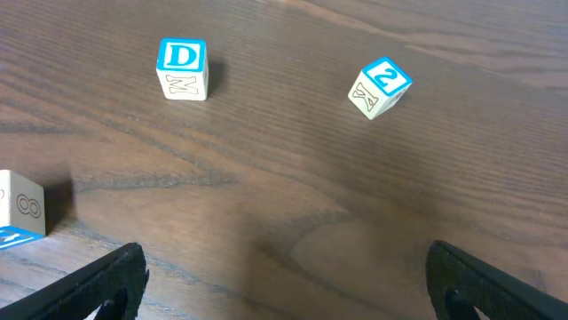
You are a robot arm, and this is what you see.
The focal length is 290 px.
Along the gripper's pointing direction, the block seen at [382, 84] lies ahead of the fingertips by 5.4 inches.
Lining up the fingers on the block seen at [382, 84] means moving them 2.8 inches right and 1.3 inches up.
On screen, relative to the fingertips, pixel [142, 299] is lower.
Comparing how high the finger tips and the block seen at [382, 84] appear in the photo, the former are lower.
